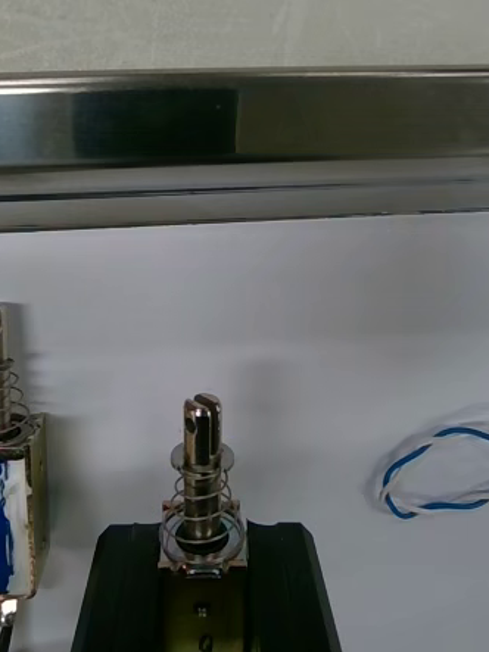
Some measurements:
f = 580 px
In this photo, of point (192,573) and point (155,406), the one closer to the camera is point (192,573).
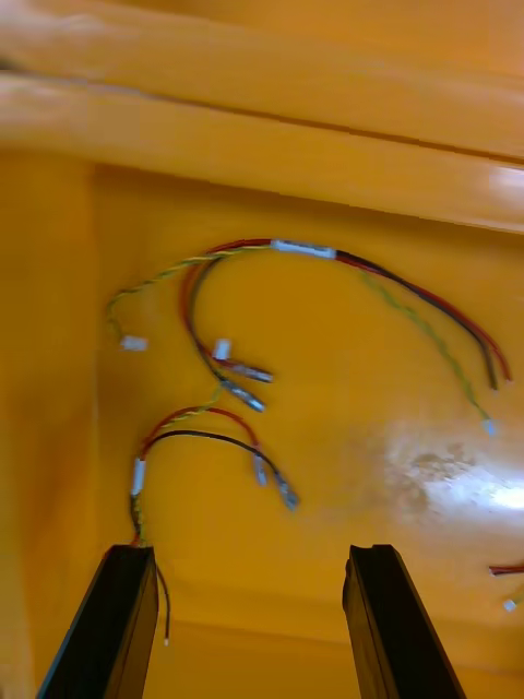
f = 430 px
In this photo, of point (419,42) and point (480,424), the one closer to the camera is point (419,42).
